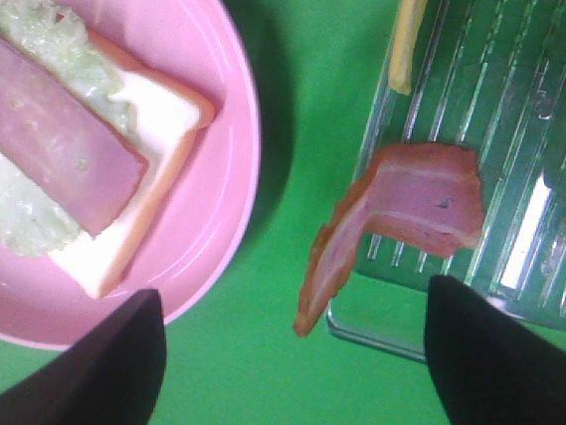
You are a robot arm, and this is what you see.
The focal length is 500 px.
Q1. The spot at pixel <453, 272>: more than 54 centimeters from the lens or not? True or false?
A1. false

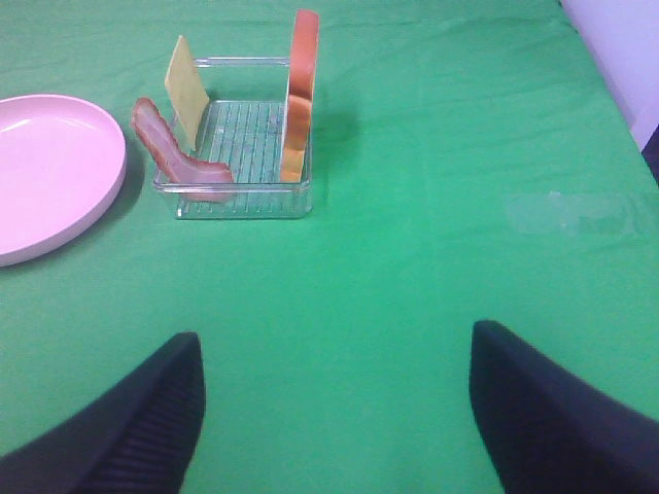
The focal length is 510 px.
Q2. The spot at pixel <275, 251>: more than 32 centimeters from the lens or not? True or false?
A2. true

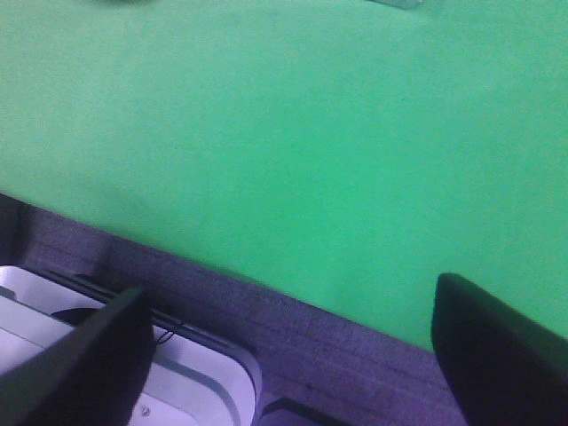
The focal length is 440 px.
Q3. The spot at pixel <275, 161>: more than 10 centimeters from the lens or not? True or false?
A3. true

